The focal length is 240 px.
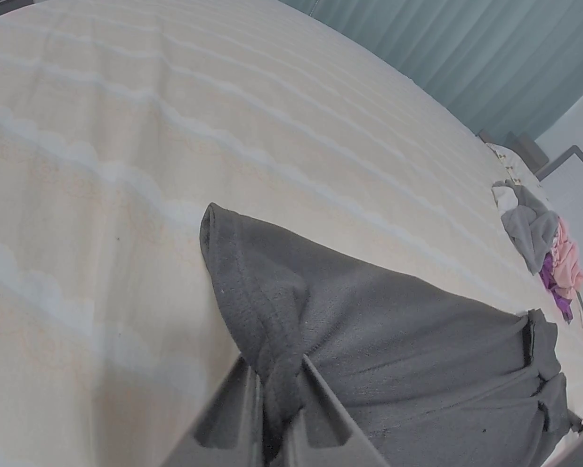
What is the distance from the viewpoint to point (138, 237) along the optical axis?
112mm

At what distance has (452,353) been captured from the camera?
0.153m

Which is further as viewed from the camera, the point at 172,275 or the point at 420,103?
the point at 420,103

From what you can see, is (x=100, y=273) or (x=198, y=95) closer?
(x=100, y=273)

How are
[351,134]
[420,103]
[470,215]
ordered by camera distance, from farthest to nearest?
[420,103], [470,215], [351,134]

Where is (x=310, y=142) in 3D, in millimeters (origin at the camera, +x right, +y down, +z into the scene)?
(18, -87, 227)

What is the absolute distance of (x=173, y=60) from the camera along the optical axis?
0.681 feet

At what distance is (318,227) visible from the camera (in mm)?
173

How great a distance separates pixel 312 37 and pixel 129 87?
1.978ft

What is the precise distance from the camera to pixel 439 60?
3.637 ft

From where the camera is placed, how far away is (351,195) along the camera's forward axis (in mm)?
213

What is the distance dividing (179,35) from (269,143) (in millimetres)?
233

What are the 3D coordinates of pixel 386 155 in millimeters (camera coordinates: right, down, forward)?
(123, -99, 297)

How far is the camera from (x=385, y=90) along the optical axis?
534 mm

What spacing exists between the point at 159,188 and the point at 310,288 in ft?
0.341

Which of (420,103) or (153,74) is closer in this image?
(153,74)

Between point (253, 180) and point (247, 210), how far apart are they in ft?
0.089

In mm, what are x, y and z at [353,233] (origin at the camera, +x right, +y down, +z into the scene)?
(48, 0, 188)

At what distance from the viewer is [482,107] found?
124.2 cm

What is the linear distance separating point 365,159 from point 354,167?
0.034m

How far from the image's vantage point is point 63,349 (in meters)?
0.069

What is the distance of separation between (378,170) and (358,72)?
0.399 meters

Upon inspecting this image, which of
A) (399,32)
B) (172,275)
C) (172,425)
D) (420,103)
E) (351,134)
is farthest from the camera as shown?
(399,32)
